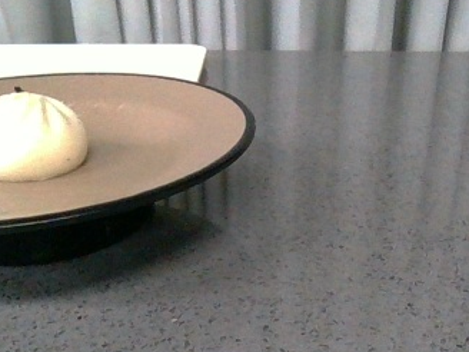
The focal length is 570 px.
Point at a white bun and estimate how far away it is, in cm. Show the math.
Pixel: (26, 138)
Opposite edges: (27, 92), (27, 181)
Size in pixels = 181 - 92 = 89 px
True size ~ 4.4 cm
Depth = focal length * true size / size in pixels = 570 * 4.4 / 89 = 28.2 cm
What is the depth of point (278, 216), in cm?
30.8
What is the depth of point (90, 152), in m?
0.320
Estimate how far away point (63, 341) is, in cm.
21.4
